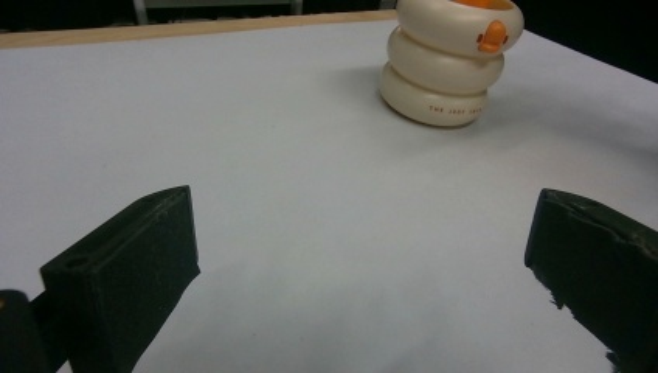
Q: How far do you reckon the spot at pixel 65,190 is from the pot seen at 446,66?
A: Around 27.4 cm
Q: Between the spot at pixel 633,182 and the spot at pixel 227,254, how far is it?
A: Around 33.5 cm
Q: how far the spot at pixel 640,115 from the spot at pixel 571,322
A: Around 35.2 cm
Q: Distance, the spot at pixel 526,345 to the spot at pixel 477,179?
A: Around 12.7 cm
